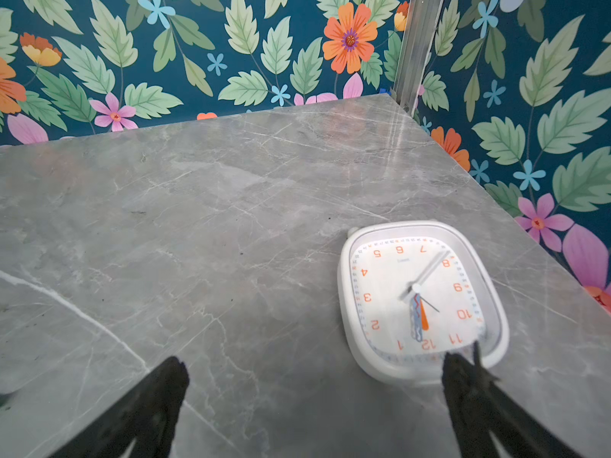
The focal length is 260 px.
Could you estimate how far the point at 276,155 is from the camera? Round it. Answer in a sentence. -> Relative to the camera, the point at 276,155 sits at a depth of 13 in.
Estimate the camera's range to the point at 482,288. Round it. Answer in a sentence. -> The depth of the point at 482,288 is 6 in.
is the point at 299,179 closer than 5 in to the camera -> no
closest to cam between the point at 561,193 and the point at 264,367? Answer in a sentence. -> Comparing the point at 561,193 and the point at 264,367, the smaller distance from the camera belongs to the point at 264,367.
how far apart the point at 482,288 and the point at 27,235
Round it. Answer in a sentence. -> The distance from the point at 482,288 to the point at 27,235 is 15 in.
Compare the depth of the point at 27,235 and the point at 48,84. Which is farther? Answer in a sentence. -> Measured from the camera, the farther of the point at 27,235 and the point at 48,84 is the point at 48,84.
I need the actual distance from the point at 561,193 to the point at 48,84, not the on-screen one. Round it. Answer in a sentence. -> The real-world distance between the point at 561,193 and the point at 48,84 is approximately 25 in.
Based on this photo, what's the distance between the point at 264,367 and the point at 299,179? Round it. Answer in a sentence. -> The Euclidean distance from the point at 264,367 to the point at 299,179 measures 7 in.
